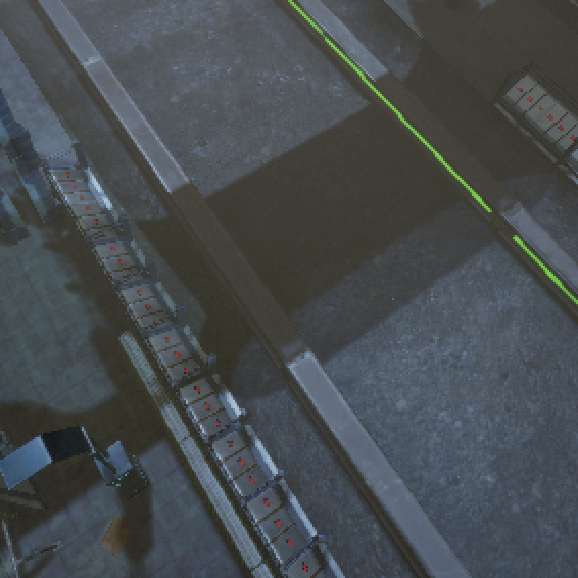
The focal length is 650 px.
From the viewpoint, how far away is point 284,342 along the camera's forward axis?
594 inches

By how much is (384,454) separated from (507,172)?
8137 mm

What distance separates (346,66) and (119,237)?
8.65 meters

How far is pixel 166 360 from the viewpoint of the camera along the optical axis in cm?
1365

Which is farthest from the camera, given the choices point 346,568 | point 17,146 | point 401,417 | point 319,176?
point 319,176

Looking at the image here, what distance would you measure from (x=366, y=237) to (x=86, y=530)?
352 inches

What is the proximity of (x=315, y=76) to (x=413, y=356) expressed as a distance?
839 centimetres

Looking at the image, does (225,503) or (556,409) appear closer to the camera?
(225,503)

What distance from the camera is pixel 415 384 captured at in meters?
15.8

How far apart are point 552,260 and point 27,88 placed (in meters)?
14.0

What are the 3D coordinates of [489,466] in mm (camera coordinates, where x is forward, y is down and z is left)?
(15373, 3568, -4208)

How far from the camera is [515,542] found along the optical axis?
14936 mm

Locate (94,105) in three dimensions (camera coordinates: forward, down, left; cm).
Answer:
(1753, -520, 550)

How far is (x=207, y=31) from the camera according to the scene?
1885 cm

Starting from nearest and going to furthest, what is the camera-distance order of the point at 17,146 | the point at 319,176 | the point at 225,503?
the point at 17,146 → the point at 225,503 → the point at 319,176

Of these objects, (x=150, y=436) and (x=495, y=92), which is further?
(x=495, y=92)

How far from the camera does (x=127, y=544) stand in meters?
13.2

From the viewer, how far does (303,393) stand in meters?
14.8

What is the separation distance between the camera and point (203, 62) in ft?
60.5

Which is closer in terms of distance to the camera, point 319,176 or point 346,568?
point 346,568

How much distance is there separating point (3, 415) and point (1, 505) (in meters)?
1.58

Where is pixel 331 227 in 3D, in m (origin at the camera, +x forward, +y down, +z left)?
(16.96, -1.68, -1.07)

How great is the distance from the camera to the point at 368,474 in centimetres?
1435
